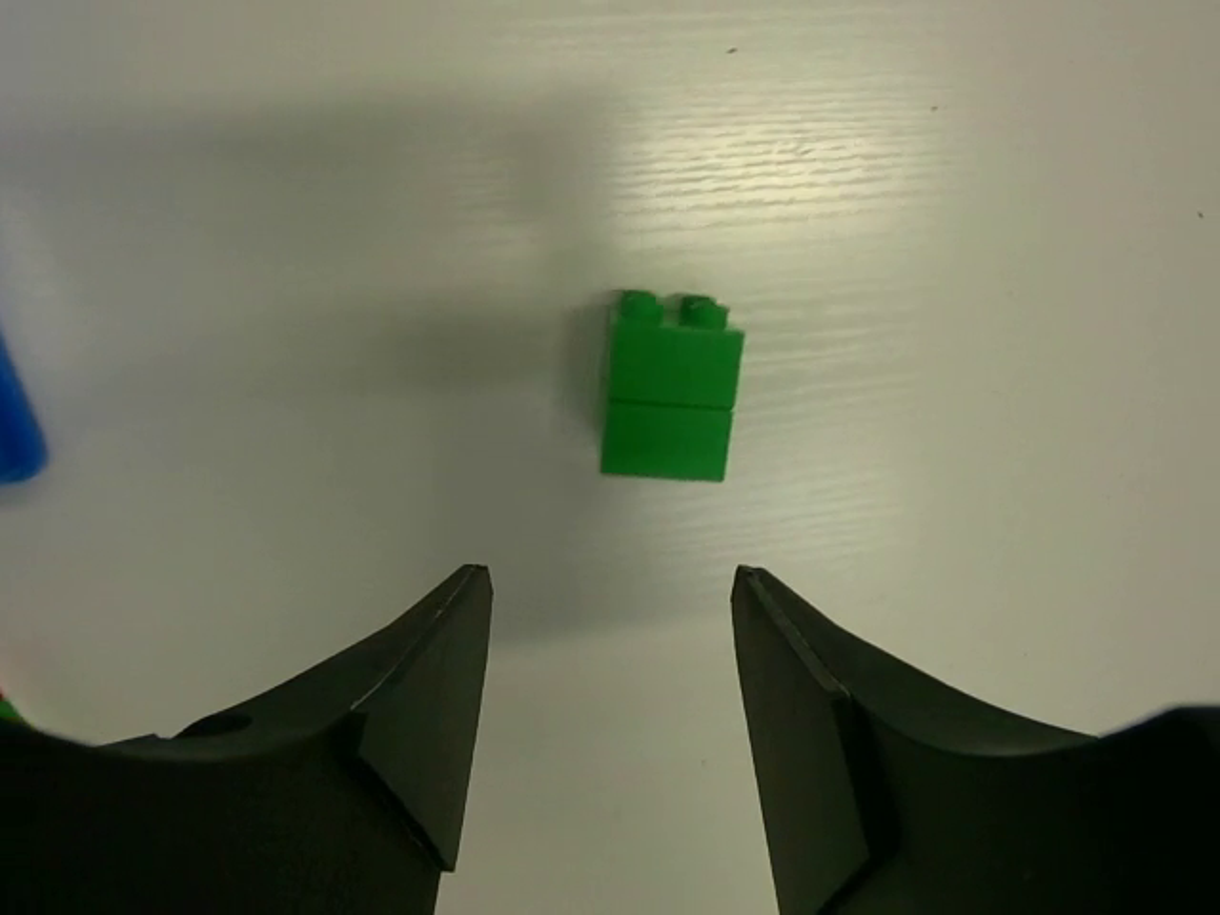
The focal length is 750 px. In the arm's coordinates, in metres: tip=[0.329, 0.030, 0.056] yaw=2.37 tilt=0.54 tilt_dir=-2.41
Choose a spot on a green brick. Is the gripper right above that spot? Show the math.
Green brick: at (671, 443)
Spot straight below the gripper: (602, 463)
Gap right in the picture ≈ 0.017 m
Gap up in the picture ≈ 0.014 m
Picture right, in the arm's axes = (cos(yaw), sin(yaw)) = (cos(2.37), sin(2.37)) = (-0.717, 0.697)
Picture up, in the arm's axes = (-sin(yaw), cos(yaw)) = (-0.697, -0.717)
Move = gap right * picture right + gap up * picture up = 0.017 * (-0.717, 0.697) + 0.014 * (-0.697, -0.717) = (-0.022, 0.002) m
Target = tip + move = (0.329, 0.030) + (-0.022, 0.002) = (0.307, 0.032) m
Distance to move = sqrt((-0.022)^2 + 0.002^2) = 0.022 m
Lined up (within 0.02 m)? 0.022 >= 0.02, so no
